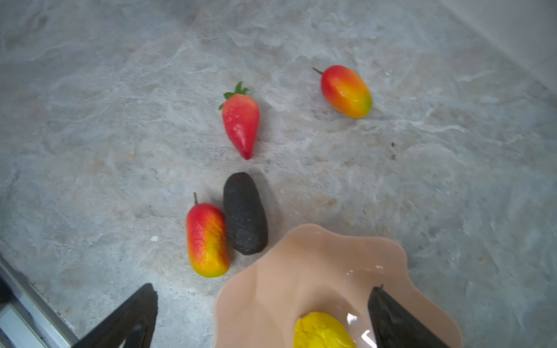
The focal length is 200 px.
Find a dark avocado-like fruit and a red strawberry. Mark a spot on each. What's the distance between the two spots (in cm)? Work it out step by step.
Dark avocado-like fruit: at (244, 212), depth ≈ 22.0 cm
Red strawberry: at (240, 108), depth ≈ 23.0 cm
Gap in the image plane ≈ 11.4 cm
Depth gap = 23.0 − 22.0 = 1.0 cm
Distance = √(gap in the image plane² + depth gap²) = √(11.4² + 1.0²) = 11.4 cm
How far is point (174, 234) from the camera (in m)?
0.25
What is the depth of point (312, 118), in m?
0.29
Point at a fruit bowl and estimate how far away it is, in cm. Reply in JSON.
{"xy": [320, 272], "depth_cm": 24.1}
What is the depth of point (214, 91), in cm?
28.7
